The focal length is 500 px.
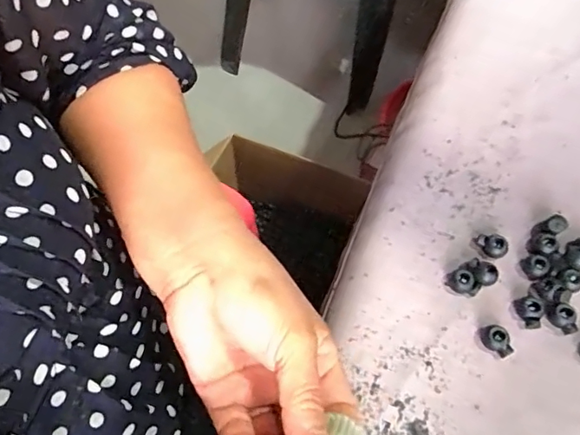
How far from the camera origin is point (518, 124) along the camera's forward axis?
0.416 metres

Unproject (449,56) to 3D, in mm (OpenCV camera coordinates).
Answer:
(136, -138, 444)

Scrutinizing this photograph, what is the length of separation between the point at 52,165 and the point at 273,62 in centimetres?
122.8

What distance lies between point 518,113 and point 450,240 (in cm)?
13.6

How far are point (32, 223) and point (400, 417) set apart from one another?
22.8 centimetres

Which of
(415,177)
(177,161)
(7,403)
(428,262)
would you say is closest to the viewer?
(7,403)

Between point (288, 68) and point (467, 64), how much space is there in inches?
39.49

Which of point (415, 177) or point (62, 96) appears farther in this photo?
point (415, 177)

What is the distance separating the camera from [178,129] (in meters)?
0.304

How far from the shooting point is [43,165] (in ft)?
0.753

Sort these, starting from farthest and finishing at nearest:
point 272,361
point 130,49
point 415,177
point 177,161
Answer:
1. point 415,177
2. point 130,49
3. point 177,161
4. point 272,361

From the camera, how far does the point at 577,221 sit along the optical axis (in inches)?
14.70

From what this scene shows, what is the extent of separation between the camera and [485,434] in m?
0.300

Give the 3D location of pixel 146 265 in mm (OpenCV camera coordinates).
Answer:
(-76, 25, 262)

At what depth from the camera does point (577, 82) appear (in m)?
0.442

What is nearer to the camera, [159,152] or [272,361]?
[272,361]

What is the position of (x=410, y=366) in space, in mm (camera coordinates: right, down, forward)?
(73, 91, 315)

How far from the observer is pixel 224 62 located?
1.182 metres

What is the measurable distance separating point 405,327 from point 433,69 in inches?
9.06

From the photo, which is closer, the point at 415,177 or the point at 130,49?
the point at 130,49

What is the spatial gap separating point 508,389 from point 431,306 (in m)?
0.064

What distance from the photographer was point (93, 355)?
270mm

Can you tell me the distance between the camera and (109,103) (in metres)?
0.297
